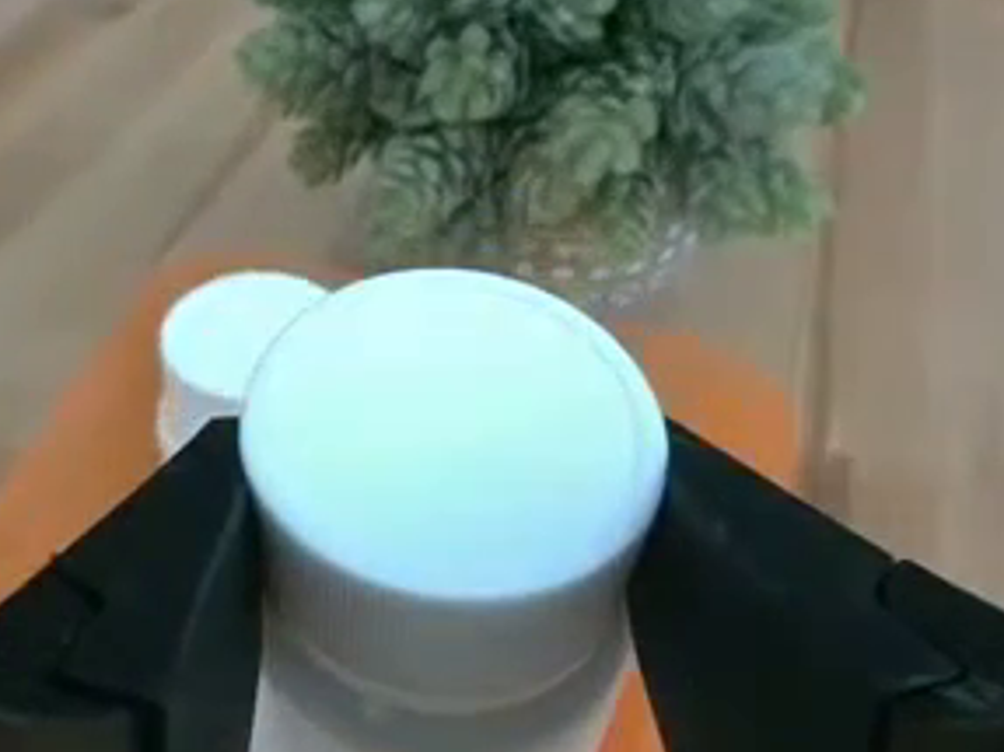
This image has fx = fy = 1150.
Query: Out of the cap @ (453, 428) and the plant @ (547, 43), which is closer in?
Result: cap
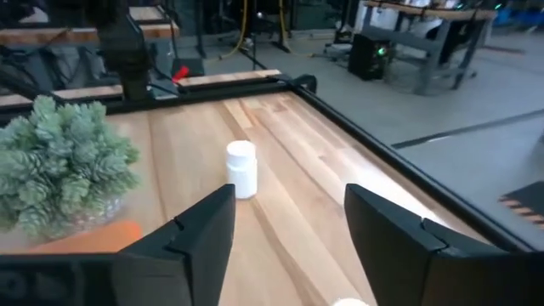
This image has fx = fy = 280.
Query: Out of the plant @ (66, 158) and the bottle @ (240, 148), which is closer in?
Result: plant
